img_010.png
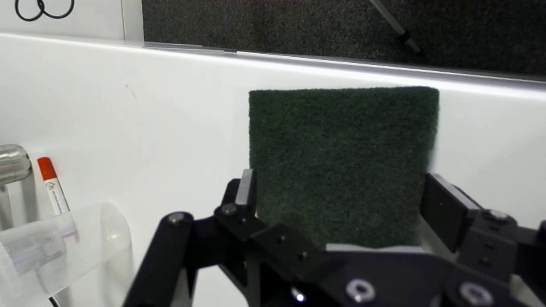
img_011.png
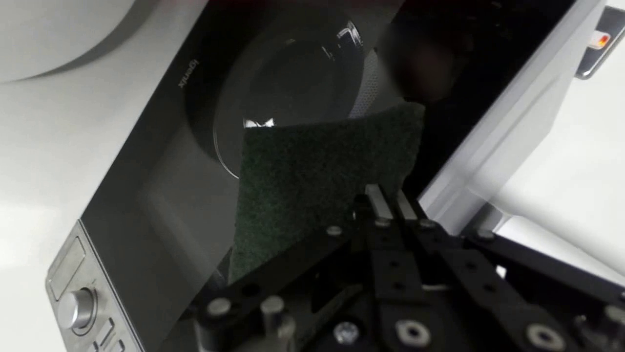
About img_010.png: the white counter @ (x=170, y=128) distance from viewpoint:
29.1 centimeters
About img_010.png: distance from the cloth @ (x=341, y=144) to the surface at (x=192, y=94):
14.5 centimeters
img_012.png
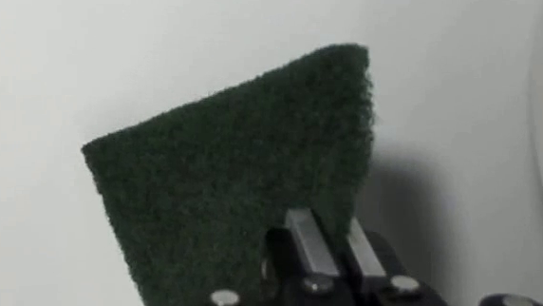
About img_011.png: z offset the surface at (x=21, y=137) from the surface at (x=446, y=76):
9.4 centimeters
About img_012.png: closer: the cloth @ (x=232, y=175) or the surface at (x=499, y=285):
the cloth @ (x=232, y=175)
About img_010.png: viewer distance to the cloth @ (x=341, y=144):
18.9 centimeters
